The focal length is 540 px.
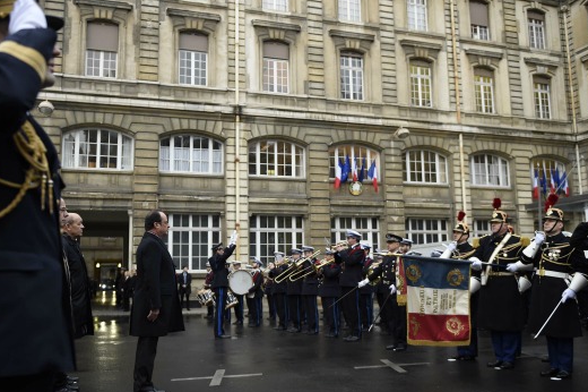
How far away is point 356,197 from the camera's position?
980 inches

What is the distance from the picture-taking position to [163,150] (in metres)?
23.0

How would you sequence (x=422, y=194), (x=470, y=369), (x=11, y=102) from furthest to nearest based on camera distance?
(x=422, y=194)
(x=470, y=369)
(x=11, y=102)

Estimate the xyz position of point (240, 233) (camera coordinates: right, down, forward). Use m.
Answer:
(-2.31, 1.63, 22.91)

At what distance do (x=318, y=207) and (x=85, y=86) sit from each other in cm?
1113

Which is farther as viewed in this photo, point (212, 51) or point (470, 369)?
point (212, 51)

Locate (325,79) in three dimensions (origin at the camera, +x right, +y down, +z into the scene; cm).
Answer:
(145, -541, 2513)

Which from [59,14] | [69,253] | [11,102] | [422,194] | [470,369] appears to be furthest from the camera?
[422,194]

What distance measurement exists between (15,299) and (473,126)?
2762 centimetres

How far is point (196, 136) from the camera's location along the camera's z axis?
2348 cm

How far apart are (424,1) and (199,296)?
62.9 feet

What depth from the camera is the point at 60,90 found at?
21355mm

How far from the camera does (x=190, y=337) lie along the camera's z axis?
12941mm

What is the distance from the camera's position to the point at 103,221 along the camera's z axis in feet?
84.4

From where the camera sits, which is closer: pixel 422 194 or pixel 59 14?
pixel 59 14

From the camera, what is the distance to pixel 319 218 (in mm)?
24043

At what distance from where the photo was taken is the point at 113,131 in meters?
22.4

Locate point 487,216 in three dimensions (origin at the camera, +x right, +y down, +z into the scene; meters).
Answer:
(9.70, 1.05, 27.06)

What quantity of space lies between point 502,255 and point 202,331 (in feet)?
28.4

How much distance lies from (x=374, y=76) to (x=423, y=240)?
8277 millimetres

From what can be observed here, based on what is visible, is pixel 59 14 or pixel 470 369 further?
pixel 59 14

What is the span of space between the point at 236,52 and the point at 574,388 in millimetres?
20242

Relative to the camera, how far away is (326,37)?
25573mm
